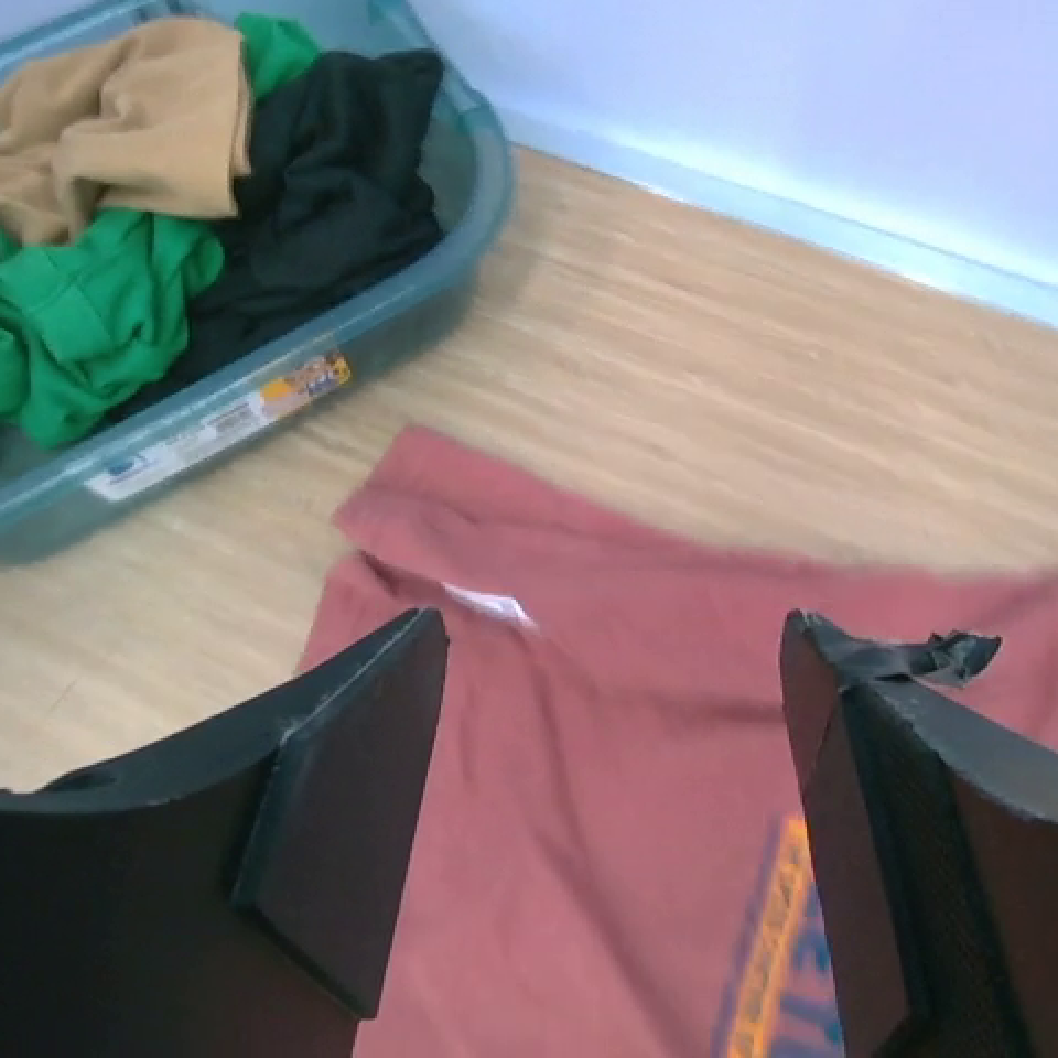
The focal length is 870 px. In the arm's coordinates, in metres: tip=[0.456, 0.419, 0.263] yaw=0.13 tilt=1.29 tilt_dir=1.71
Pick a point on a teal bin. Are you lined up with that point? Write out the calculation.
Teal bin: pixel (16, 505)
Where the gripper would land if lowered straight down: (639, 795)
Gap right in the picture: about -0.260 m
Gap up in the picture: about 0.109 m
Picture right, in the arm's axes = (cos(yaw), sin(yaw)) = (cos(0.13), sin(0.13)) = (0.992, 0.130)
Picture up, in the arm's axes = (-sin(yaw), cos(yaw)) = (-0.130, 0.992)
Move = gap right * picture right + gap up * picture up = -0.260 * (0.992, 0.130) + 0.109 * (-0.130, 0.992) = (-0.272, 0.074) m
Target = tip + move = (0.456, 0.419) + (-0.272, 0.074) = (0.184, 0.493) m
Length of the move = sqrt((-0.272)^2 + 0.074^2) = 0.282 m
Lined up (within 0.02 m)? 0.282 >= 0.02, so no
